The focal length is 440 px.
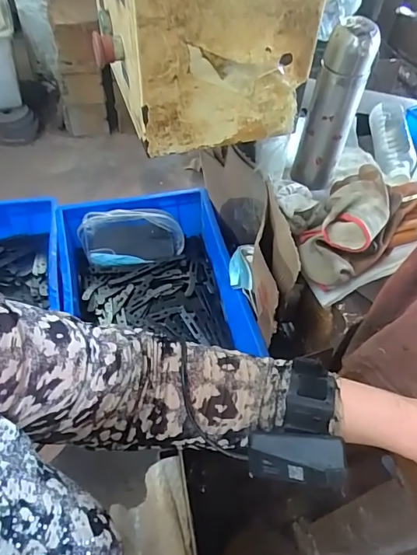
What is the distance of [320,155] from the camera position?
2.223 ft

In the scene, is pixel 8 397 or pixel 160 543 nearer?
pixel 8 397

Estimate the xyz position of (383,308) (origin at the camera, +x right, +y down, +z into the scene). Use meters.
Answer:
(0.216, 0.038, 0.548)

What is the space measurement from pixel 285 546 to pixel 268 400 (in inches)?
12.89

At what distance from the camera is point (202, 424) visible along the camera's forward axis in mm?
348

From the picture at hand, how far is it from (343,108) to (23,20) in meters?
2.379

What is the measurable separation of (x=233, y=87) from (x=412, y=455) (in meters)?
0.407

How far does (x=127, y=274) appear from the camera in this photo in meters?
0.878

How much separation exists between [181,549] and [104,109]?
2.039 meters

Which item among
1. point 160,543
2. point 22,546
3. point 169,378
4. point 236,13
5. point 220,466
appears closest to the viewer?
point 22,546

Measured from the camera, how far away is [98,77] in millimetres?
2071

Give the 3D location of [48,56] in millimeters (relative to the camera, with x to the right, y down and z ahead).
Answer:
(-885, -1225, 2456)

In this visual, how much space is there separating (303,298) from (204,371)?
0.363 metres

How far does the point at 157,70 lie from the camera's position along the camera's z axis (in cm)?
45.8

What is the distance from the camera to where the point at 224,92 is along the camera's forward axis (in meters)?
0.503

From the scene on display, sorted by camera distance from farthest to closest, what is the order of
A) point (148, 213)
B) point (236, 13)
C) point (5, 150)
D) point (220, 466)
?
point (5, 150), point (148, 213), point (220, 466), point (236, 13)

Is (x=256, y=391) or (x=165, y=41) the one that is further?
(x=165, y=41)

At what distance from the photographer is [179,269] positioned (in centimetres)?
89.5

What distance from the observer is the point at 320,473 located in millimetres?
310

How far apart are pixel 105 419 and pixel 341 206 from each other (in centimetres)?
43.3

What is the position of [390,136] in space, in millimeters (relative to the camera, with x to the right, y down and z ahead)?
(375, -291, 913)

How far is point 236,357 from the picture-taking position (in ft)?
1.197

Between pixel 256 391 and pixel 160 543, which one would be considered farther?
pixel 160 543
